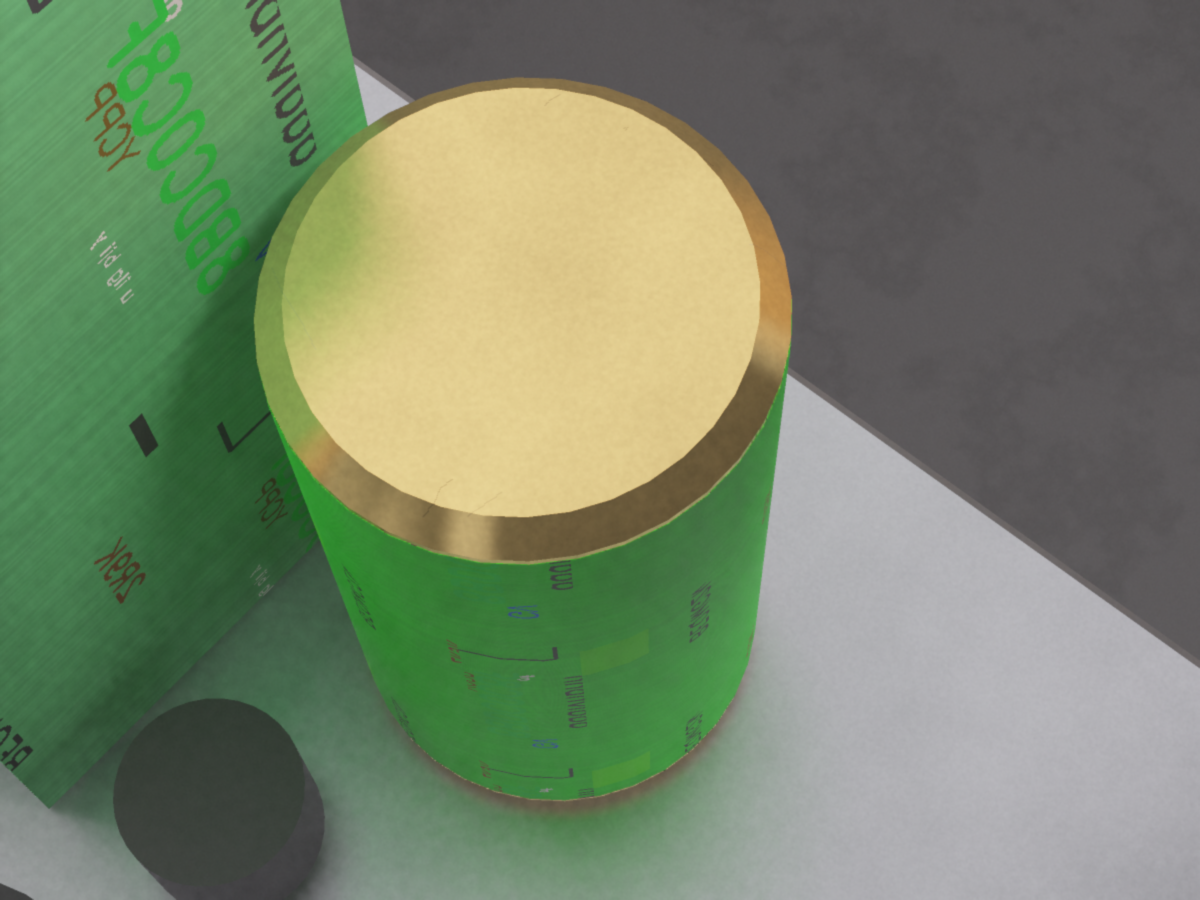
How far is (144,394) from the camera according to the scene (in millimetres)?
309

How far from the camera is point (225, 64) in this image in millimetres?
271

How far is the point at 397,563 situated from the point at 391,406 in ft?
0.067

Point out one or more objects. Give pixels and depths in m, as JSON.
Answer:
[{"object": "cylinder", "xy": [219, 803], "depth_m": 0.355}]

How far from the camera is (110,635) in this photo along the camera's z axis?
1.156 feet

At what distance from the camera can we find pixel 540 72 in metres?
1.182

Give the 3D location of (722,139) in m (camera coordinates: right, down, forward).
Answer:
(0.062, -0.157, 1.164)

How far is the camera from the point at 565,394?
27.2cm

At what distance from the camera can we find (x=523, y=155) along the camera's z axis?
0.285 metres

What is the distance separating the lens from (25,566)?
1.033ft

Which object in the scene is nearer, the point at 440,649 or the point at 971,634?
the point at 440,649

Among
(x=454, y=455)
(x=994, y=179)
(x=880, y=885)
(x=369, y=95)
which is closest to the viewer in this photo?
(x=454, y=455)

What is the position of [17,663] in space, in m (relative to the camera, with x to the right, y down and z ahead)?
(-0.084, 0.031, 0.333)

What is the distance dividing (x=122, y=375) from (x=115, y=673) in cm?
7.8

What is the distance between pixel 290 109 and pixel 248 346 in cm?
4.6

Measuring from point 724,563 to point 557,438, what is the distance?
0.043 meters

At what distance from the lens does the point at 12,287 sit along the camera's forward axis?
266 millimetres

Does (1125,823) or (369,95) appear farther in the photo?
(369,95)
